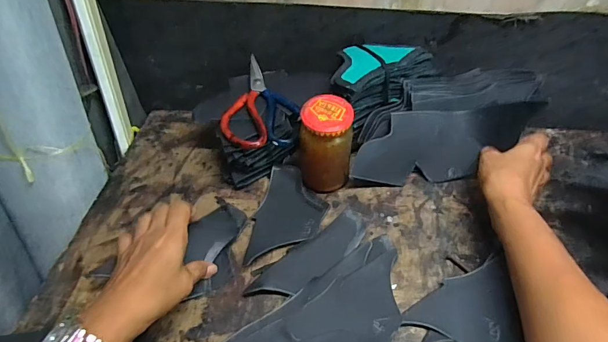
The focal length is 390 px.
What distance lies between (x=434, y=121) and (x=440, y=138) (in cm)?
2.4

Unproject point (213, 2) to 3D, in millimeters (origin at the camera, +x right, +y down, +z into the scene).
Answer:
(-130, -241, 572)

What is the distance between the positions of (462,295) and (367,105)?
25.5 centimetres

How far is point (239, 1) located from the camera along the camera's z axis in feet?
1.852

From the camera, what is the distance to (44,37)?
0.410 m

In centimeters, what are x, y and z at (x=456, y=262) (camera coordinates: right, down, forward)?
(16.9, 10.2, 43.0)

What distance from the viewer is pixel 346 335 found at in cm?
36.1

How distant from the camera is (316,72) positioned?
583 mm

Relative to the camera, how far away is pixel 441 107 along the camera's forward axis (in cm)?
51.7

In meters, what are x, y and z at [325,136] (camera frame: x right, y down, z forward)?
(0.024, -0.038, 0.433)

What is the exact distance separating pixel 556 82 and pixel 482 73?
0.111m

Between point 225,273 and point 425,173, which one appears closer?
point 225,273

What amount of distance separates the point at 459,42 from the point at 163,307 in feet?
1.603

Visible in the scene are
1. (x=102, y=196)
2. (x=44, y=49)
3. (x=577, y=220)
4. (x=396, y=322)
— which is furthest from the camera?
(x=102, y=196)

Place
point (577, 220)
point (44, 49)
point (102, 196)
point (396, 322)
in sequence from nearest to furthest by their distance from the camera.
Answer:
1. point (396, 322)
2. point (44, 49)
3. point (577, 220)
4. point (102, 196)

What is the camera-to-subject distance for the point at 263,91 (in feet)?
1.781

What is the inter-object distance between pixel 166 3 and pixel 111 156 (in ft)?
0.799

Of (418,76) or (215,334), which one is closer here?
(215,334)

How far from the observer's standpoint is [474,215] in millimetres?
475

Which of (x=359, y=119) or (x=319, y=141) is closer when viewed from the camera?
(x=319, y=141)

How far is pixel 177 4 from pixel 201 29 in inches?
1.79

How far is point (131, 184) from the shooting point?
1.741 ft

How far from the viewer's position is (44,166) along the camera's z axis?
450mm
